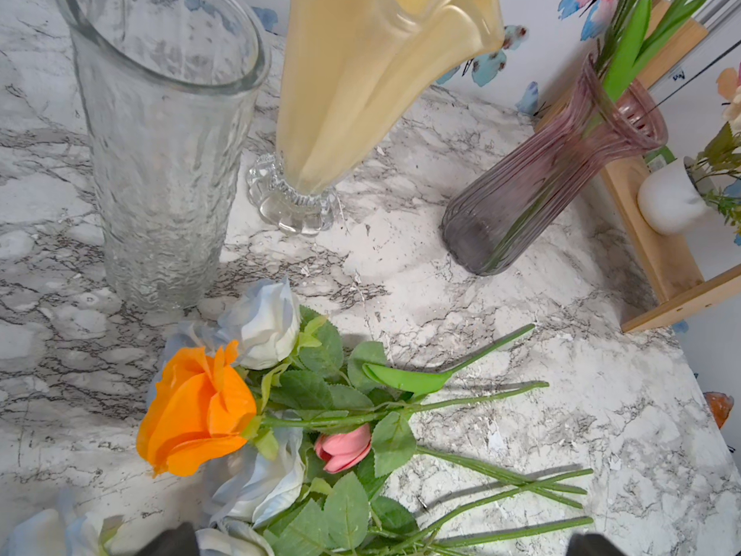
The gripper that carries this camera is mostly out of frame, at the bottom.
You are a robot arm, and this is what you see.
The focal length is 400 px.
[request] I need the distance between the fingertips and the pink tulip bud.
1: 491 mm
2: 161 mm
3: 282 mm
4: 856 mm
[reply] 2
